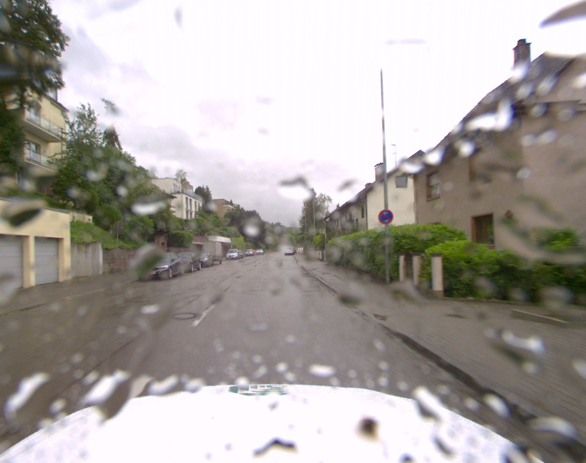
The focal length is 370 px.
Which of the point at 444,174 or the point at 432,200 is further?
the point at 432,200

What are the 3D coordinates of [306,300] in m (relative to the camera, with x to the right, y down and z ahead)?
(0.31, 1.93, 10.35)

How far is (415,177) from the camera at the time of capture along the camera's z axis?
24384mm

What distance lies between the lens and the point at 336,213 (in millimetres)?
60151

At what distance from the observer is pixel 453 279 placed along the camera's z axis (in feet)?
36.8

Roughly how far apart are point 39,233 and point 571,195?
21748 mm

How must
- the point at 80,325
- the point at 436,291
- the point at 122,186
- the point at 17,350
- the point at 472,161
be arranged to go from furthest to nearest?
1. the point at 122,186
2. the point at 472,161
3. the point at 436,291
4. the point at 80,325
5. the point at 17,350

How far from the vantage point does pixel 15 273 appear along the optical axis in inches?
569

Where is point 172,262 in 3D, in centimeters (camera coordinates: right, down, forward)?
(-711, 176, 2054)

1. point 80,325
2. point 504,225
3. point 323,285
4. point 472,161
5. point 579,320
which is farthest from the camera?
point 472,161

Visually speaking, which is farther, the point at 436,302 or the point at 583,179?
the point at 583,179

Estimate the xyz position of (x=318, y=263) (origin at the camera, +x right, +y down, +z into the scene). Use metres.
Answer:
(1.80, 2.50, 28.52)

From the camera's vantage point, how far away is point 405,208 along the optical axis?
40.3 meters

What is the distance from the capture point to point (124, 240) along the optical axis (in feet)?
88.6

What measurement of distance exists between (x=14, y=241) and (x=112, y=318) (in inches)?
408

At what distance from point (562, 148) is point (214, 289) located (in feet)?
44.4

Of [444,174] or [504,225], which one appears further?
[444,174]

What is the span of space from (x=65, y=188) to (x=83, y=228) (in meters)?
3.88

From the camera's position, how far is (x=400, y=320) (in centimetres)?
733

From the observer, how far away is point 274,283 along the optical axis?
595 inches

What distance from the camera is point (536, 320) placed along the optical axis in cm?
673

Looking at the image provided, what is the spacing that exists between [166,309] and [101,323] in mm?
1822

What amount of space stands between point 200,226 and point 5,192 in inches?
1439
